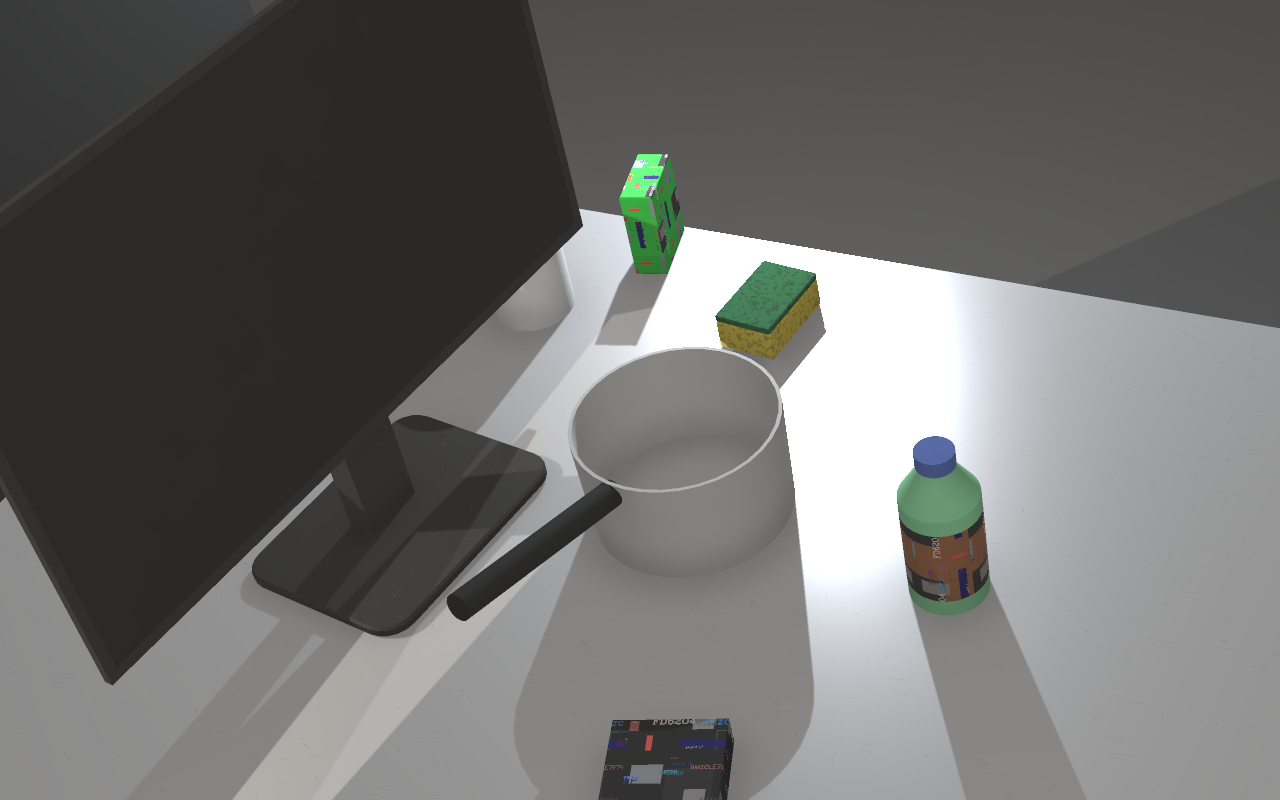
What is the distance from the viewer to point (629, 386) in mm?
1607

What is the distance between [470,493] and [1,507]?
1.454 feet

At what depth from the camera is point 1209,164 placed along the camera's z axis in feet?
9.299

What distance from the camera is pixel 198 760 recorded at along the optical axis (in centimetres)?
148.1

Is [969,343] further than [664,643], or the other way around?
[969,343]

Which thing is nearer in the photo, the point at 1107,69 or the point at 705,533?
the point at 705,533

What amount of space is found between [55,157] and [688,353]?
642 mm

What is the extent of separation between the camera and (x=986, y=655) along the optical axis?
1.420 metres

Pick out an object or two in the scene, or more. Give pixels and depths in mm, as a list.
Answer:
- monitor (278, 317): 1449 mm
- sponge (768, 309): 1712 mm

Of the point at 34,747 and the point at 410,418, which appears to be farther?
the point at 410,418

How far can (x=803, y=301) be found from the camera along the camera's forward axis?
173.1 cm

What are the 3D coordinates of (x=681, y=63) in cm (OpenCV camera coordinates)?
(7.0, -56.6, 331.1)

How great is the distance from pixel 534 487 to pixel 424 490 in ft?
0.312

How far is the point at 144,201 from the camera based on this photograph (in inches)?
51.75

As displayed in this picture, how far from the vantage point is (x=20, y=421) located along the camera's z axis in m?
1.277

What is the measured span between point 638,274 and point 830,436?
1.008 ft

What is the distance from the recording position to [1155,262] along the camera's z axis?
2690 mm

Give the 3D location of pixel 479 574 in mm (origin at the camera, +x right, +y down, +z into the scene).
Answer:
(-115, 125, 1405)
